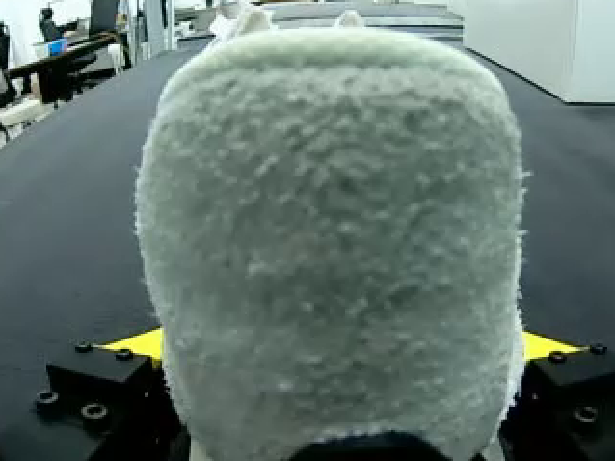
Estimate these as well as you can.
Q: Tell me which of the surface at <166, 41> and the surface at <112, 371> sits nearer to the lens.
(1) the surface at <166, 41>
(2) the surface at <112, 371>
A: 2
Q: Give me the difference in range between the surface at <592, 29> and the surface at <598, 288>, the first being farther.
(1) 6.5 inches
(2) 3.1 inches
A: 1
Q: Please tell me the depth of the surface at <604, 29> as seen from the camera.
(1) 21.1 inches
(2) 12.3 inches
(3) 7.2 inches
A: 2
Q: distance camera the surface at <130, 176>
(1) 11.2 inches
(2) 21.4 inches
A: 1
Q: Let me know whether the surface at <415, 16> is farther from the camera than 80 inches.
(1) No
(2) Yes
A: 1
